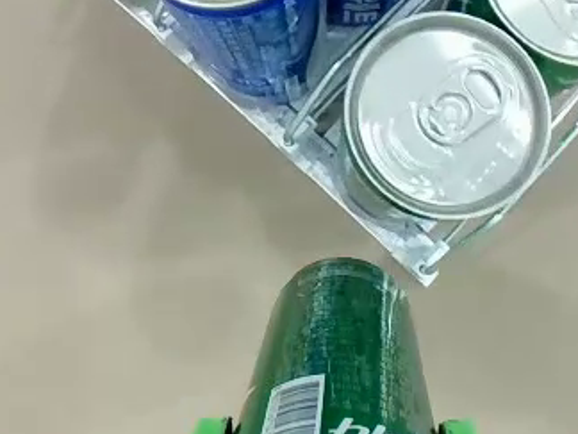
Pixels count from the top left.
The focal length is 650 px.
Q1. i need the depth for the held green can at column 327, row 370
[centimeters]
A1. 13.6

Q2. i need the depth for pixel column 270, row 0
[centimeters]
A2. 16.2

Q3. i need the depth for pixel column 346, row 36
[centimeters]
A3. 28.8

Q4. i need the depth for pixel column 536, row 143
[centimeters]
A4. 15.5

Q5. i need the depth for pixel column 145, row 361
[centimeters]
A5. 30.3

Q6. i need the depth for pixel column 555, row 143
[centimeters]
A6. 29.0

